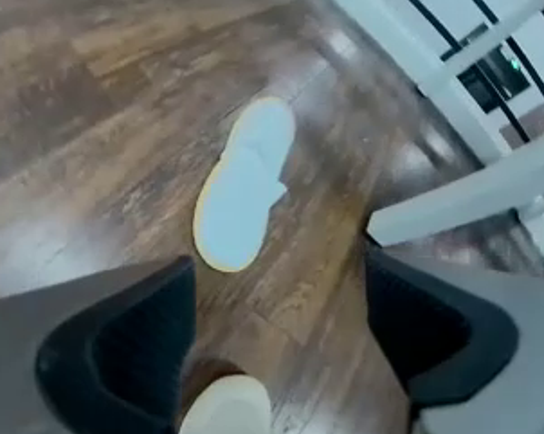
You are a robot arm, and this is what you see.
(1) Farther one, the surface at (285, 314) or the surface at (72, 258)?
Solution: The surface at (285, 314).
(2) Any slipper in view? True or false?
Solution: True.
(3) From the camera, how far is the surface at (202, 355)?
Solution: 0.356m.
